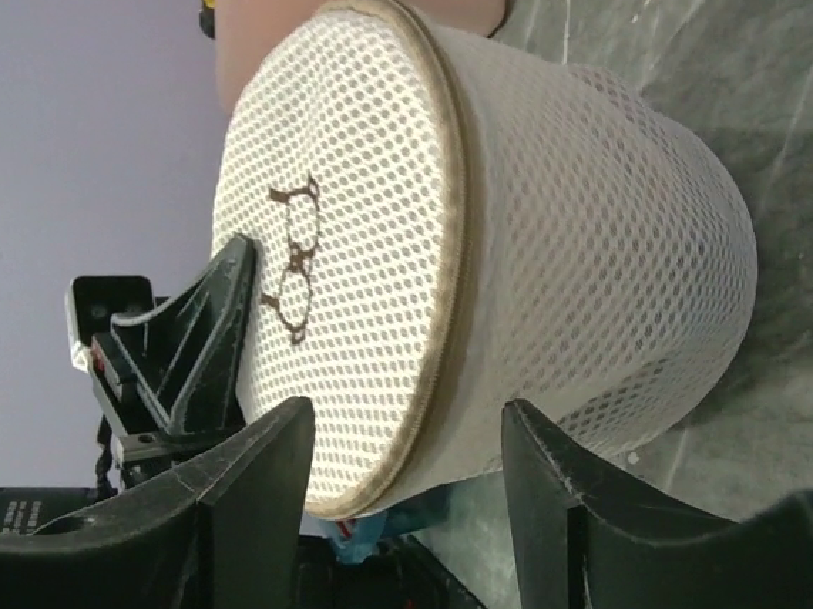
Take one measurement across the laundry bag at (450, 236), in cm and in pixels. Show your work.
Actual span ≈ 17.1 cm
Edge pixels: (258, 276), (731, 179)
Span in the image = √((731 - 258)² + (276 - 179)²) = 483 px
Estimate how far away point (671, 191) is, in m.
0.18
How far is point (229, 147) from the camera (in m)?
0.24
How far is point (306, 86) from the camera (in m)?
0.19
